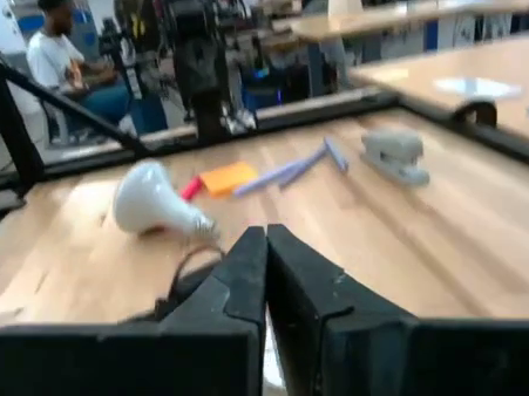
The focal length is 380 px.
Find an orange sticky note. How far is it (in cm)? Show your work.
Location: (225, 178)
Endpoints: (205, 186), (256, 171)
Apparent span = sqrt((256 - 205)^2 + (186 - 171)^2) = 53 px
Actual span: about 7.8 cm
Depth = focal length * actual span / apparent span = 380 * 7.8 / 53 = 55.9 cm
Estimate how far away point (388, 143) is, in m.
0.489
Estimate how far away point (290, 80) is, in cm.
268.4
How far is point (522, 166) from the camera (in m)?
0.453
